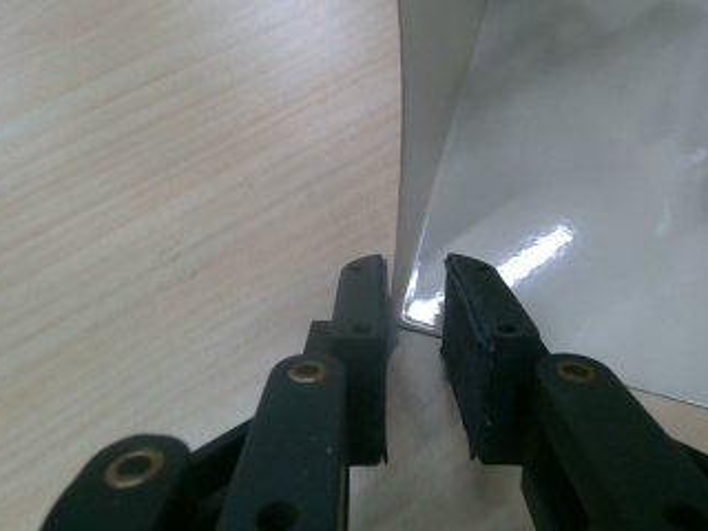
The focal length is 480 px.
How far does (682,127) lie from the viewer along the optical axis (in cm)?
11.7

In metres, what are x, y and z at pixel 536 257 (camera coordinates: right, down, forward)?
(0.039, -0.002, 0.102)

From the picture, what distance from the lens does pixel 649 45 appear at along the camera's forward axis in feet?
0.443

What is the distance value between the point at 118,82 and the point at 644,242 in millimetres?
163

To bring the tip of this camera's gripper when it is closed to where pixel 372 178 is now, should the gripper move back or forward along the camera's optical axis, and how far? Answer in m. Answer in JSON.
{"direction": "forward", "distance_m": 0.021}

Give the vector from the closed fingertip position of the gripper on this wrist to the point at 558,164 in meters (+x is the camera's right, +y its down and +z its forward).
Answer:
(0.037, -0.032, 0.003)

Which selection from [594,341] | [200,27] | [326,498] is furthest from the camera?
[200,27]

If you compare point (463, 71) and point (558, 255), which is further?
point (463, 71)

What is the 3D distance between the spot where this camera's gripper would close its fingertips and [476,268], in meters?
0.025

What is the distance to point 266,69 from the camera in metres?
0.157

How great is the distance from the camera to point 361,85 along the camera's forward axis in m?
0.149

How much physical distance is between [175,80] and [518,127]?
110mm

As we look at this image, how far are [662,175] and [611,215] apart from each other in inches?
0.71

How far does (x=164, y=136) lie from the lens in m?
0.149

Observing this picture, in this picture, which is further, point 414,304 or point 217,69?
point 217,69

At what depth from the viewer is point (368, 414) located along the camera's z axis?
75mm

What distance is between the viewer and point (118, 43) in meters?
0.170

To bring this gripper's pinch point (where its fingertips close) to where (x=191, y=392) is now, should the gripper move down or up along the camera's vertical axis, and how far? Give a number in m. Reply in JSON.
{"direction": "down", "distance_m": 0.022}

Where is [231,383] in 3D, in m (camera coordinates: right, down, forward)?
(-0.029, 0.028, 0.114)

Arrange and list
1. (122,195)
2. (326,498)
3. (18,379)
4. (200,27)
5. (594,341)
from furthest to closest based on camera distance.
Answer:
(200,27) → (122,195) → (18,379) → (594,341) → (326,498)

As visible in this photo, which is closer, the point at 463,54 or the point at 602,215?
the point at 602,215

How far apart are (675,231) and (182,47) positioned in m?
0.158

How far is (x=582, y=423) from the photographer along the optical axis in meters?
0.056

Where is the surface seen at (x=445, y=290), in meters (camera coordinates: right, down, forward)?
(0.019, 0.005, 0.096)

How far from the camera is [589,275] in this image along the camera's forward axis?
0.099 meters

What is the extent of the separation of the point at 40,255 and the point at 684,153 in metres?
0.170
